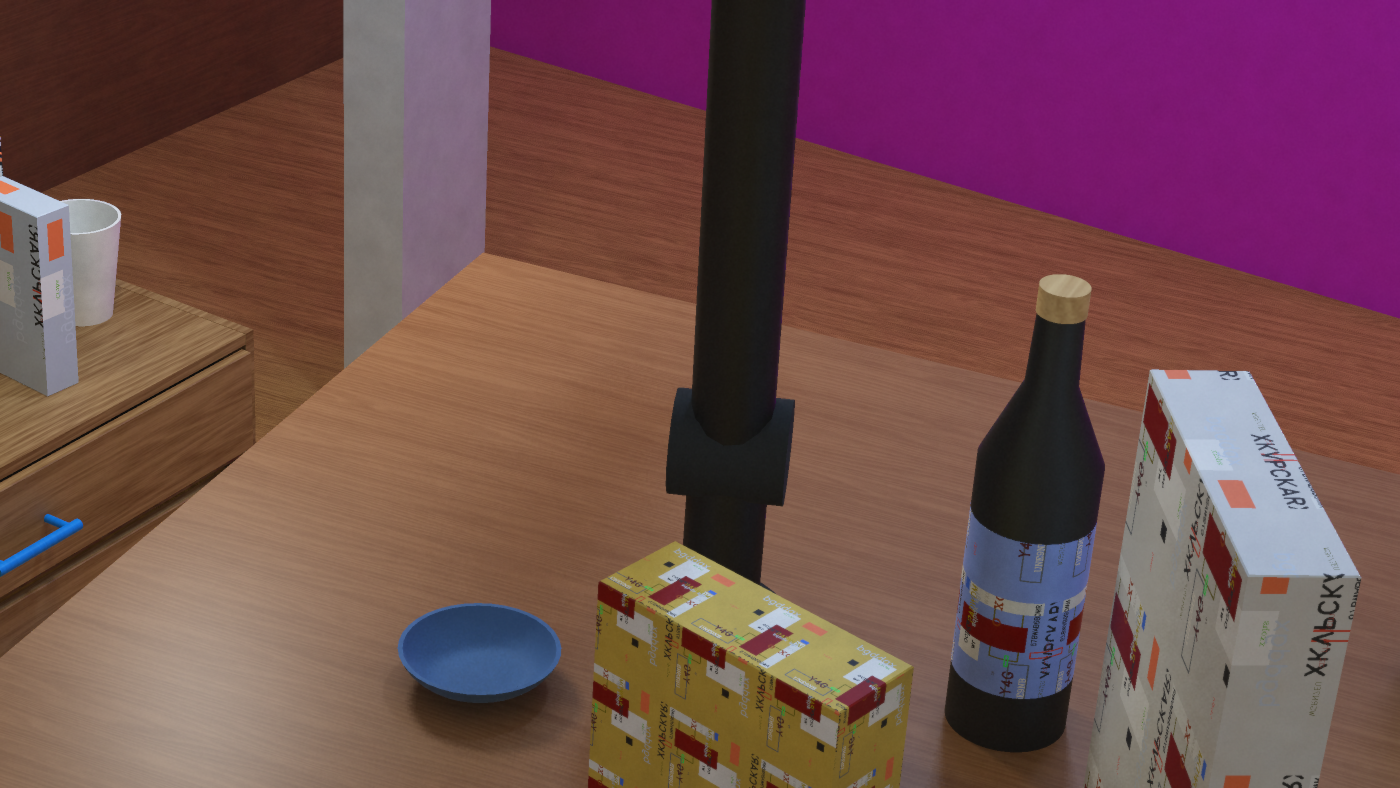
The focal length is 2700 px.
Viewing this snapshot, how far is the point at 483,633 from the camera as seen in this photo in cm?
172.4

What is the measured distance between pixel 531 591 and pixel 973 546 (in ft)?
1.065

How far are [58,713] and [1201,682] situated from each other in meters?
0.696

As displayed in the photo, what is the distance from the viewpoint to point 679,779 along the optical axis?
56.02 inches

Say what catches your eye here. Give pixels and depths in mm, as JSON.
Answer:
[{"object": "bowl", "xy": [479, 652], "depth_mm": 1713}]

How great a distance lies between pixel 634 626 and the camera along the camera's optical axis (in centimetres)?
140.7

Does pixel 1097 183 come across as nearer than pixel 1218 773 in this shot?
No

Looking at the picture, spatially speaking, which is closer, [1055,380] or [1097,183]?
[1055,380]

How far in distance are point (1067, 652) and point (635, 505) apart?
1.233 ft

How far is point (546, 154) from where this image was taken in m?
4.678

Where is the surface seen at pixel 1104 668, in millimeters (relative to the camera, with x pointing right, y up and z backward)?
(234, -159, -1566)

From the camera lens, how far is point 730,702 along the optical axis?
137.5cm

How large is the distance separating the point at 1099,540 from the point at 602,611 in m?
0.572

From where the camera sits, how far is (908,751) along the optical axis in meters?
1.655

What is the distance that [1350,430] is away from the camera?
3.975 metres

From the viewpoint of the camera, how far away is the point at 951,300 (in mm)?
4273

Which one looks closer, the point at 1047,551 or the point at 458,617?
the point at 1047,551

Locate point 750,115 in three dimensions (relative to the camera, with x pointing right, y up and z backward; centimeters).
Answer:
(2.8, 15.3, -149.0)
